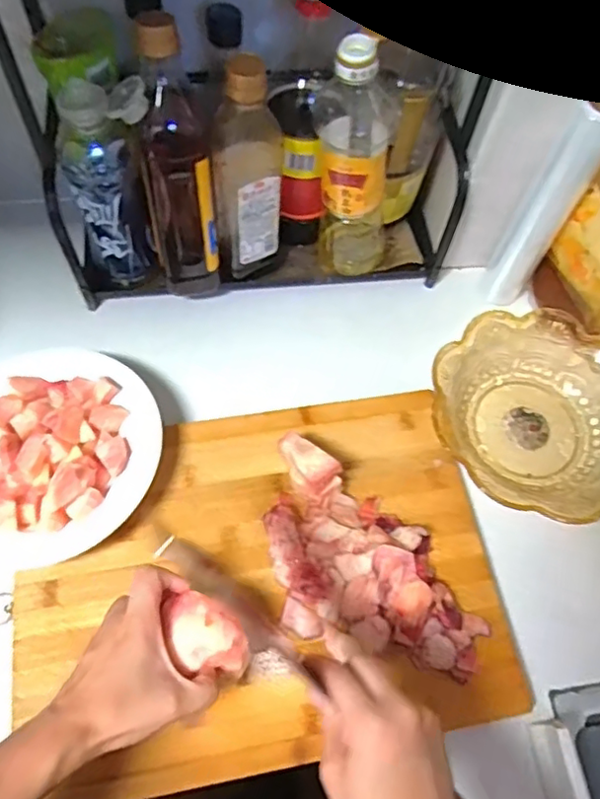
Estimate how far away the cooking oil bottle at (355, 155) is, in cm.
59.6
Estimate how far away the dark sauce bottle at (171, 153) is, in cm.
57.0
